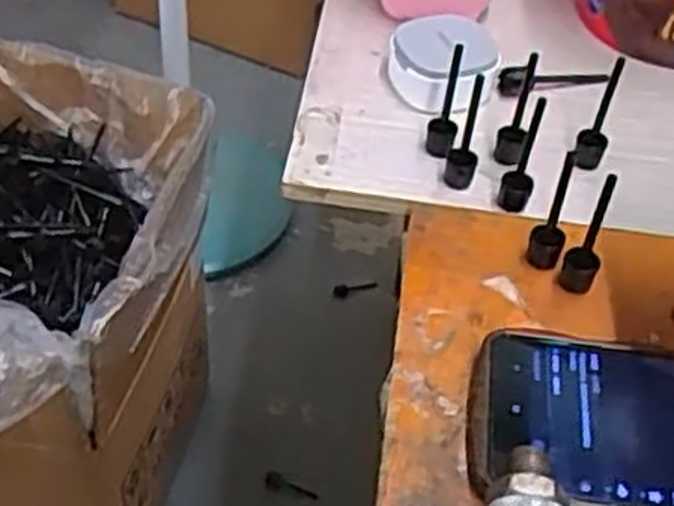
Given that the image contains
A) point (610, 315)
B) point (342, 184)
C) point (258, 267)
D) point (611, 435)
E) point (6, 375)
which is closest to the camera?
point (611, 435)

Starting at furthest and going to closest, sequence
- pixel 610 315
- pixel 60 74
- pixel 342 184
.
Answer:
1. pixel 60 74
2. pixel 342 184
3. pixel 610 315

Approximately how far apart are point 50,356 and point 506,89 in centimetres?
39.4

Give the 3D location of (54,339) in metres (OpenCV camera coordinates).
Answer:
(-0.217, 0.067, 0.744)

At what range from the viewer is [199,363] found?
1127 millimetres

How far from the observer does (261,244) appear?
1461 mm

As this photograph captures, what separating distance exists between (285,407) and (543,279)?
81.2 centimetres

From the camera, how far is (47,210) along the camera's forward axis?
946mm

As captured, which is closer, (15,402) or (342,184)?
(342,184)

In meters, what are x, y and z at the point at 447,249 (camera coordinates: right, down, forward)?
(0.050, -0.002, 0.456)

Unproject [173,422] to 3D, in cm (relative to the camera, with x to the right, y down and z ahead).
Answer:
(-17.7, 18.3, 105.8)

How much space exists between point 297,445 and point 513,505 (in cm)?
92.4

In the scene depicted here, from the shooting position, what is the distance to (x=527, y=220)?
474mm

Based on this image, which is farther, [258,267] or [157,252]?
[258,267]

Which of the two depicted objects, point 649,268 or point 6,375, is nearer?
point 649,268

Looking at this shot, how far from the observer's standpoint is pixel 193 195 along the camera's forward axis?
86.1 centimetres

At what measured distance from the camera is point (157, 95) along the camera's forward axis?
956mm

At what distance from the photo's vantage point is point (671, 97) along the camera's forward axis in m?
0.560

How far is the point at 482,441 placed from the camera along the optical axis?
38.1 centimetres

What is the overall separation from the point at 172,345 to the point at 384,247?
0.530 meters

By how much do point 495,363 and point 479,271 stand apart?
0.055m

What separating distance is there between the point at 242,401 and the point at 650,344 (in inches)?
33.56

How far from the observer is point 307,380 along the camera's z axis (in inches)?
49.48
